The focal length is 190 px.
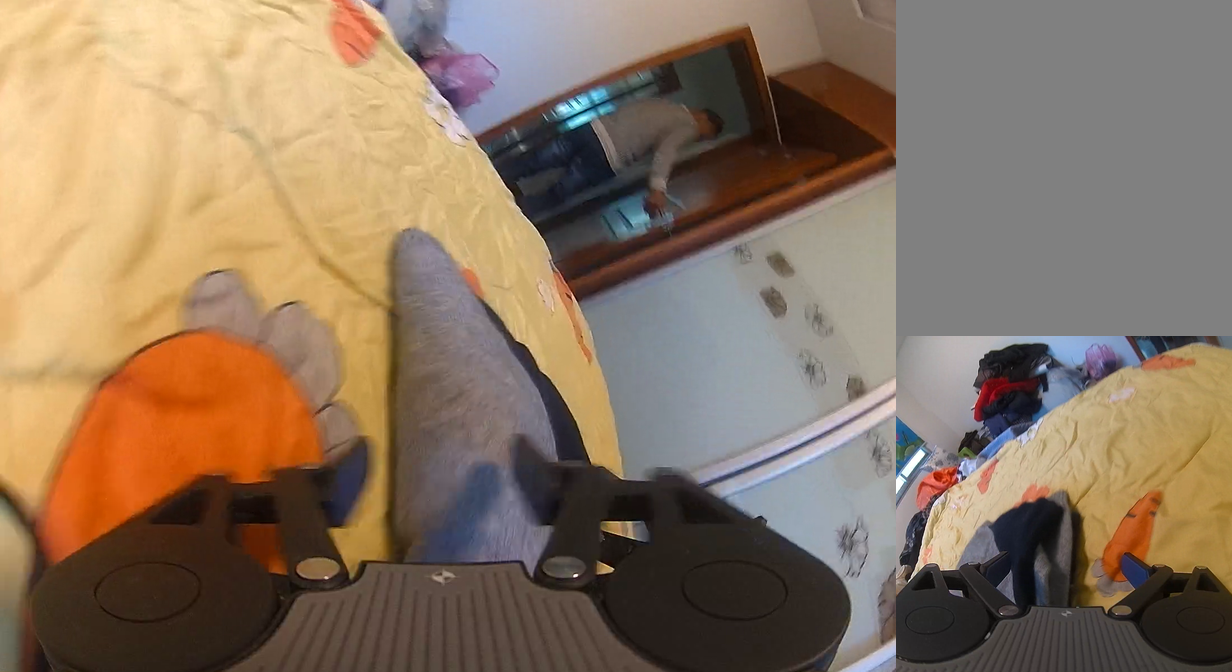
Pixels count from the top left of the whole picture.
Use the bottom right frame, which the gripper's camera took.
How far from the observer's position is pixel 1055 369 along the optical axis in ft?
4.731

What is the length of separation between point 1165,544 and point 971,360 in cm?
266.8

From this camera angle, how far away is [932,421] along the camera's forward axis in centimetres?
226.5

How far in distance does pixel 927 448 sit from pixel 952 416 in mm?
626

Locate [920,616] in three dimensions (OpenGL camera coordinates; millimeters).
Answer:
(-46, -35, -40)

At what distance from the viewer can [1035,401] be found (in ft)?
4.908

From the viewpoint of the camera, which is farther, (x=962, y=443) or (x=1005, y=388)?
(x=962, y=443)

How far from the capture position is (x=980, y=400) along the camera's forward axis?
57.01 inches

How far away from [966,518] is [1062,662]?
0.527m

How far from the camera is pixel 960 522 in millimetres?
505

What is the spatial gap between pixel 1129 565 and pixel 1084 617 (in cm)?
7.0

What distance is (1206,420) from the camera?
0.531ft

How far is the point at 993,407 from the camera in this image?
1408 mm

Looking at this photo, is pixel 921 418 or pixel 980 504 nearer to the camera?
pixel 980 504

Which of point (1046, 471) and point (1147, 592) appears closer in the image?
point (1147, 592)

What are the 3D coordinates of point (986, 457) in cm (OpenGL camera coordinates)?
(-38.7, 23.5, -89.1)

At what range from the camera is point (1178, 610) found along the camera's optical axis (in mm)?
49
